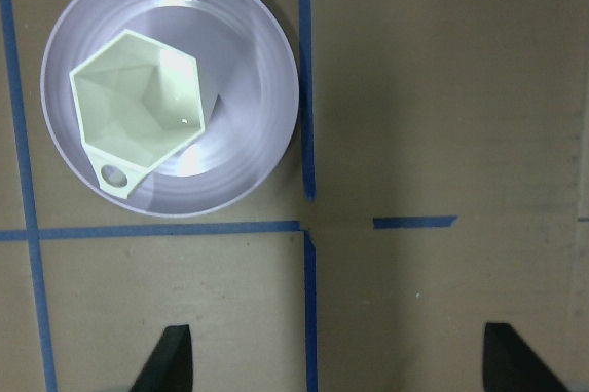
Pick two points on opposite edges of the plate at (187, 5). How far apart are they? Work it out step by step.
True span ≈ 19.9 cm
Edge pixels: (41, 88), (297, 88)
Span in the image = 297 - 41 = 256 px
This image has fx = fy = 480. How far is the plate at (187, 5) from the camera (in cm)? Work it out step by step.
Distance = focal length · true span / span in the image = 480 · 19.9 / 256 = 37.3 cm
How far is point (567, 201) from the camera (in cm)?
41.8
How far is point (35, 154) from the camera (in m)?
0.401
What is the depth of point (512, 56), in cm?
39.6
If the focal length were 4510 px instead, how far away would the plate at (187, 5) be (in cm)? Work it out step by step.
Distance = focal length · true span / span in the image = 4510 · 19.9 / 256 = 350.6 cm
